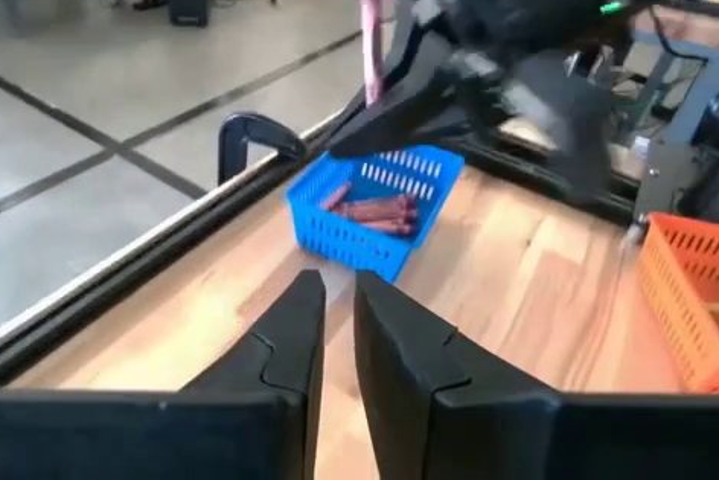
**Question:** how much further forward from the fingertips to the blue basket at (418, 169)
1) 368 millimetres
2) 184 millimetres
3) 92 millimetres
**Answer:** 1)

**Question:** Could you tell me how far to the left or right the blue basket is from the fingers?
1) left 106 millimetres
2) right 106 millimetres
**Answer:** 2)

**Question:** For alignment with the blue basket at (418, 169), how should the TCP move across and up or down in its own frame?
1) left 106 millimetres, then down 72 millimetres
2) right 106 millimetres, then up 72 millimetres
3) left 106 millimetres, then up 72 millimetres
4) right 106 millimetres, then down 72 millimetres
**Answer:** 4)

